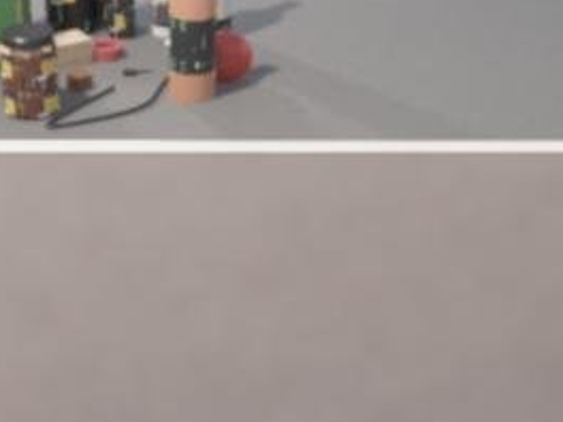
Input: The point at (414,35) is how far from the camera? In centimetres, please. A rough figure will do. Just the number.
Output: 143
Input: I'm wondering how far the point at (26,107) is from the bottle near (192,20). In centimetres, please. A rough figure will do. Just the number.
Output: 23
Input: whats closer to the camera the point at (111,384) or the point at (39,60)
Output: point at (111,384)
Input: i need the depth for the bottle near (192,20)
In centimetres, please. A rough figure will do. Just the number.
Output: 111
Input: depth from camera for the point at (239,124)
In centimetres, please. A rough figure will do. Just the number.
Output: 112
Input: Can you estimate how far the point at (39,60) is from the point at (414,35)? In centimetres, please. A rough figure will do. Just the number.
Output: 63
